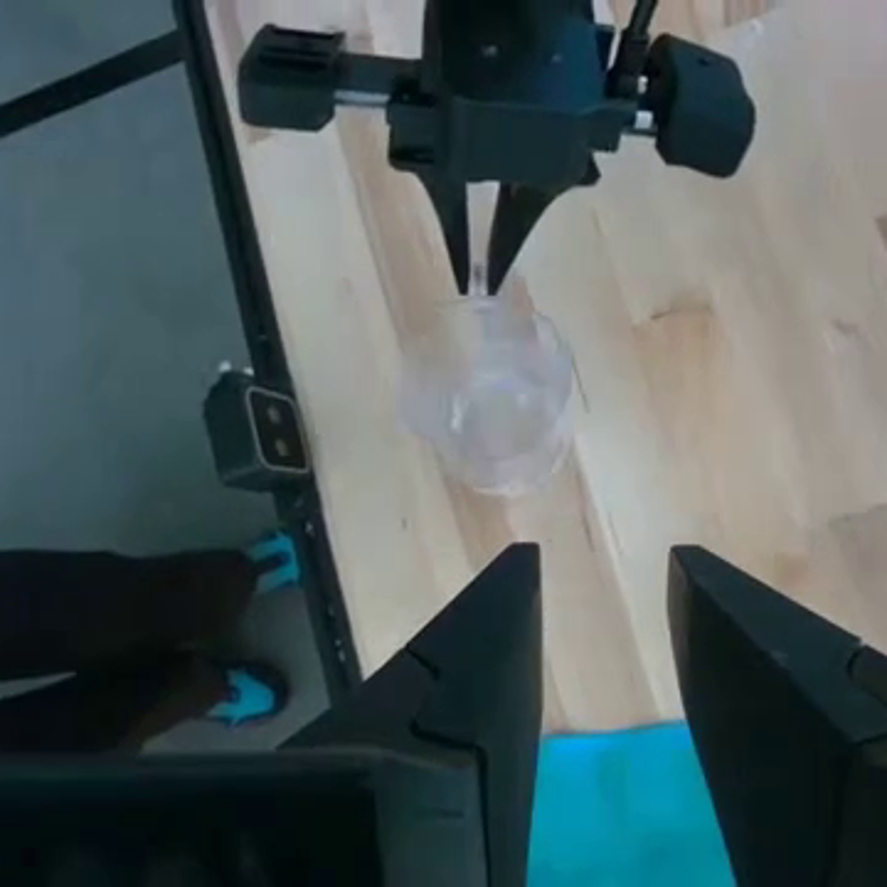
- Forward distance along the approach axis, fingertips to the teal cloth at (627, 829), in mm?
- 192 millimetres along the approach axis.
- Am I to the right of the teal cloth, meaning I should slide left? Reply YES or NO.
- NO
- What vertical jog, in the gripper's frame, puts the fingertips in line with the teal cloth, in mm?
- Move 246 millimetres down.
